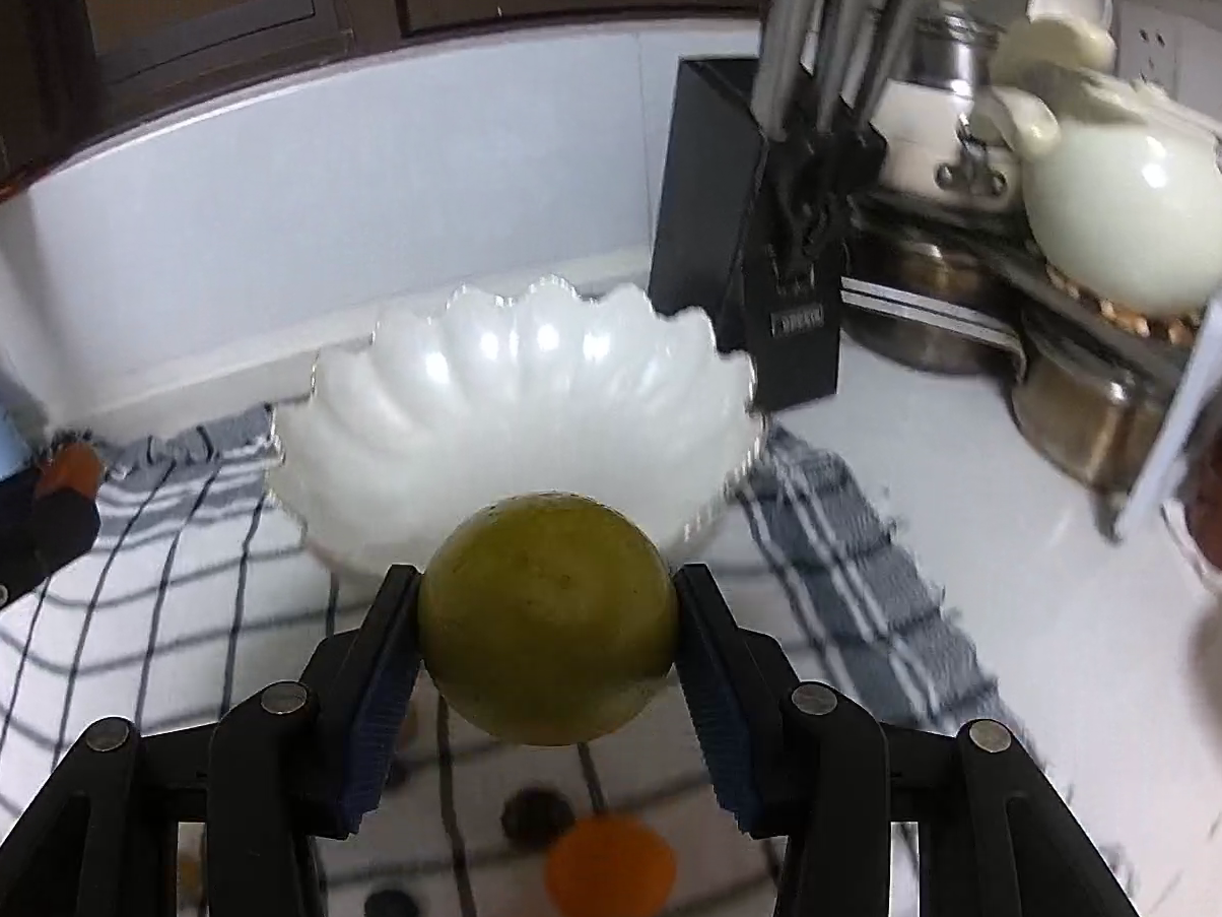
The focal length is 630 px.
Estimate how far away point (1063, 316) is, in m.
0.30
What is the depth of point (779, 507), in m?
0.35
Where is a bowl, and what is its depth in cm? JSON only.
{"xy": [519, 413], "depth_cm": 43.5}
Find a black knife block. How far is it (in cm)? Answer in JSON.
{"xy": [752, 281], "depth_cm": 36.7}
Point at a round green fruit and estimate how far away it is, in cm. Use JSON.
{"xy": [551, 618], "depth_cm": 9.1}
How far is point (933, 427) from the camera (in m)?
0.39
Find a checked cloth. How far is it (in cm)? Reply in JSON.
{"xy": [843, 555], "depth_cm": 31.0}
